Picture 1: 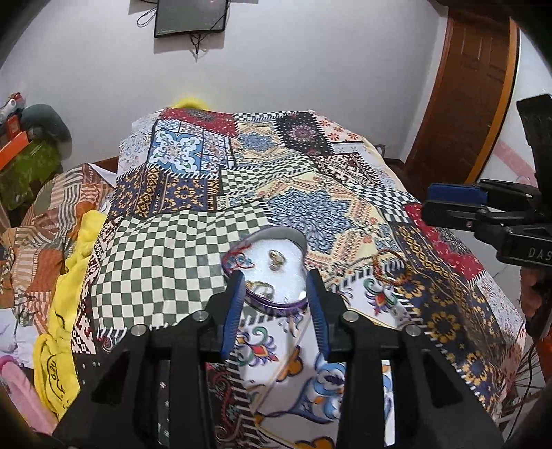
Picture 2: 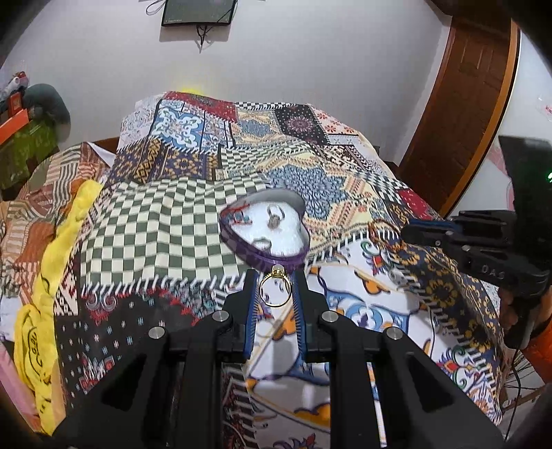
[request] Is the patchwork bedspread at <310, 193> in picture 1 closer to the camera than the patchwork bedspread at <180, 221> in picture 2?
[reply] No
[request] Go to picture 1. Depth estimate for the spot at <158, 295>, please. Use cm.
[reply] About 20.1 centimetres
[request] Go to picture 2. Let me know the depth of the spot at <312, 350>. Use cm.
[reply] About 6.5 centimetres
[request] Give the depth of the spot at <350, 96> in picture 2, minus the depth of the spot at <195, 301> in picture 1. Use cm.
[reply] 115.9 centimetres
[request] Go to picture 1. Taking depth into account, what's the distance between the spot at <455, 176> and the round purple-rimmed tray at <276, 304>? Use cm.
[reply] About 192.6 centimetres
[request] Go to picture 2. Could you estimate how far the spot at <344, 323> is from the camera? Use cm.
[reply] About 7.3 centimetres
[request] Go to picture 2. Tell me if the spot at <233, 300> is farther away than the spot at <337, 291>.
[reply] No
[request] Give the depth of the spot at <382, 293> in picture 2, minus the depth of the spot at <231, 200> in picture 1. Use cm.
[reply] -19.7 centimetres
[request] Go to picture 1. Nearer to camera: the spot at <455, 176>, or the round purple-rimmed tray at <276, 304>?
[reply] The round purple-rimmed tray at <276, 304>
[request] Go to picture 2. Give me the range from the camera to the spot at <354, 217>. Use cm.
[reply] About 26.1 centimetres
